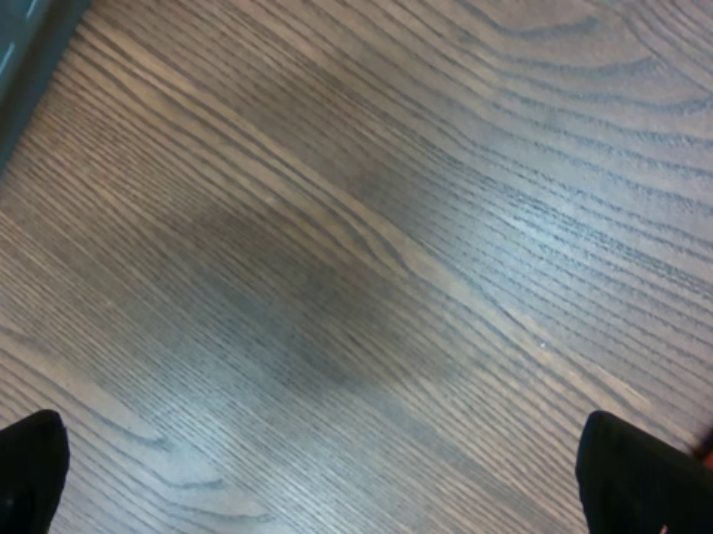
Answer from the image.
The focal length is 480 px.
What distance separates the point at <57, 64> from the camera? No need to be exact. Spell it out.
Twenty-three centimetres
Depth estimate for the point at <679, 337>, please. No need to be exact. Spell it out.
Twenty-three centimetres
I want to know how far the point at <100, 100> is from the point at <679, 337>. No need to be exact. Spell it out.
Thirty centimetres
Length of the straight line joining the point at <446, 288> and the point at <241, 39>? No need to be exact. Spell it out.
Sixteen centimetres
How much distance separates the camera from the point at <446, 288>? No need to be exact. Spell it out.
Twenty-four centimetres
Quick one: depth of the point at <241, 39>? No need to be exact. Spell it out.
Twenty-three centimetres
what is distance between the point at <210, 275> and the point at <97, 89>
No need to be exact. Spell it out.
Eleven centimetres
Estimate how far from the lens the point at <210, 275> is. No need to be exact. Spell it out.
Twenty-four centimetres
